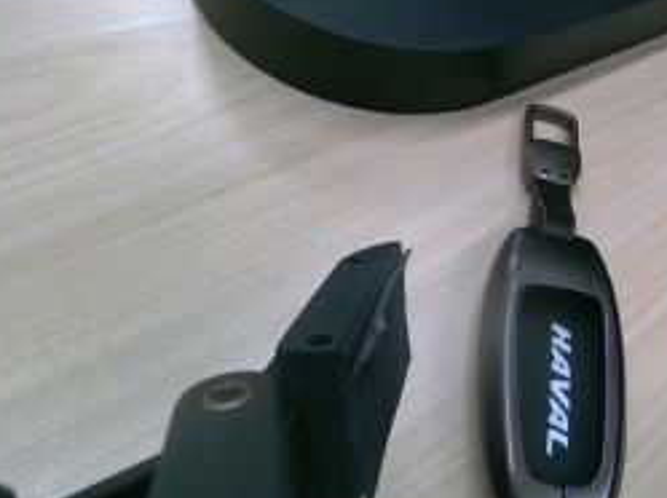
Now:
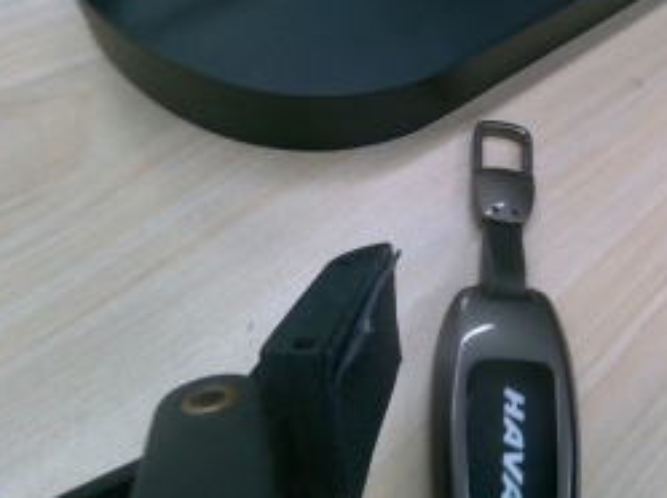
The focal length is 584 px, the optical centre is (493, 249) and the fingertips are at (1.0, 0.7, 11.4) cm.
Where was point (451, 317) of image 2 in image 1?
[504, 252]
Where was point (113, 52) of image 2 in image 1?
[206, 0]
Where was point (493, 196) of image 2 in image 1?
[544, 161]
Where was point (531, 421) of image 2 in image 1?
[577, 356]
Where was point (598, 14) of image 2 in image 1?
[637, 34]
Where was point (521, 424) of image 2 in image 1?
[567, 356]
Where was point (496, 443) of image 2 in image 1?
[544, 369]
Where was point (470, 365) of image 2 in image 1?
[523, 289]
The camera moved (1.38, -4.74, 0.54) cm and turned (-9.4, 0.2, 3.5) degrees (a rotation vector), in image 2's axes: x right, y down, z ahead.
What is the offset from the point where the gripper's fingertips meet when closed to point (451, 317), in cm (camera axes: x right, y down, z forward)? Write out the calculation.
In image 1: (504, 252)
Lens distortion: small
With the camera's turn undone = (504, 252) rotated by (9.4, -0.2, -3.5) degrees = (499, 155)
Parallax in y = 155 − 317 = -162 px
Pixels from centre = 155 − 249 = -94 px
Depth = (focal length × move down − pixels from centre × move ahead) ÷ parallax = (584 × (-4.74) − (-94) × 0.54) ÷ (-162) = (-2768.16 − (-50.76)) ÷ (-162) = -2717.4 ÷ (-162) = 16.8 cm
Right of the camera = (x − centre x) × depth ÷ focal length = (451 − 493) × 16.8 ÷ 584 = -1.2 cm
Down from the camera = (y − centre y) × depth ÷ focal length = (317 − 249) × 16.8 ÷ 584 = 2.0 cm
From the fingertips = (right, down, depth) − fingertips = (-1.2, 2.0, 16.8) − (1.0, 0.7, 11.4) = (-2.2, 1.3, 5.4) cm
Would closing now pinch that exact spot? no
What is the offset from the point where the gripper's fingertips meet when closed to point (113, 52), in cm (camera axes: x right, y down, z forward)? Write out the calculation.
In image 1: (206, 0)
Lens distortion: small
With the camera's turn undone = (206, 0) rotated by (9.4, -0.2, -3.5) degrees = (159, -103)
Parallax in y = -103 − 52 = -155 px
Pixels from centre = -103 − 249 = -352 px
Depth = (focal length × move down − pixels from centre × move ahead) ÷ parallax = (584 × (-4.74) − (-352) × 0.54) ÷ (-155) = (-2768.16 − (-190.08)) ÷ (-155) = -2578.08 ÷ (-155) = 16.6 cm
Right of the camera = (x − centre x) × depth ÷ focal length = (113 − 493) × 16.6 ÷ 584 = -10.8 cm
Down from the camera = (y − centre y) × depth ÷ focal length = (52 − 249) × 16.6 ÷ 584 = -5.6 cm
From the fingertips = (right, down, depth) − fingertips = (-10.8, -5.6, 16.6) − (1.0, 0.7, 11.4) = (-11.8, -6.3, 5.2) cm
Would closing now pinch that exact spot? no
